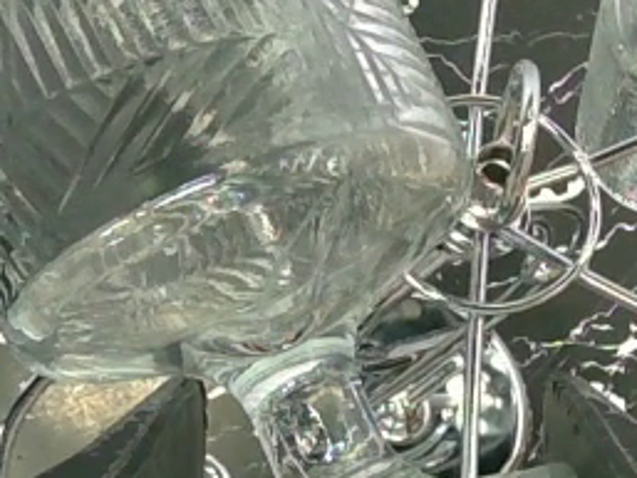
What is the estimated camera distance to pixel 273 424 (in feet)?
0.403

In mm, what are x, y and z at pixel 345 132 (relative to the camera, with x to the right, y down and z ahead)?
(3, -12, 109)

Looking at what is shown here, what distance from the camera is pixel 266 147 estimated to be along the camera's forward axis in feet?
0.348

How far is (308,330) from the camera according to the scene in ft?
0.407

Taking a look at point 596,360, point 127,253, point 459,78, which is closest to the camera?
point 127,253

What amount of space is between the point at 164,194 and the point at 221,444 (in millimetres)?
444

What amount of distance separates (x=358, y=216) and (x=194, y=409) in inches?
1.56

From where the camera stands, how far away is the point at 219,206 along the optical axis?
107mm

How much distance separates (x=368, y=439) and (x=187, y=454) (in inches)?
1.01

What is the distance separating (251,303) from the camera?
0.389 ft

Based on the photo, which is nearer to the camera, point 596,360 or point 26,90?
point 26,90

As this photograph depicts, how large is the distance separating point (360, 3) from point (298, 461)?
0.057m

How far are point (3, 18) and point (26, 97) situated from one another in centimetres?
1.0

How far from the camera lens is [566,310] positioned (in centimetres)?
55.4

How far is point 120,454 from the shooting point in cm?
10.9

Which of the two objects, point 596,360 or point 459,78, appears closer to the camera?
point 596,360

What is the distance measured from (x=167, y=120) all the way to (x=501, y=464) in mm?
442

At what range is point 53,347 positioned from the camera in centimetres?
12.2

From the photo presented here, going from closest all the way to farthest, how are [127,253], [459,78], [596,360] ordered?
[127,253] < [596,360] < [459,78]

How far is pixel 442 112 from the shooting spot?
0.121m

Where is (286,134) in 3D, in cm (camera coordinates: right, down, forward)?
(-0.3, -1.1, 10.7)

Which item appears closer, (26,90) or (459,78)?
(26,90)

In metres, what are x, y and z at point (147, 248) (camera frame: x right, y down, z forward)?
(-0.019, 0.001, 0.110)
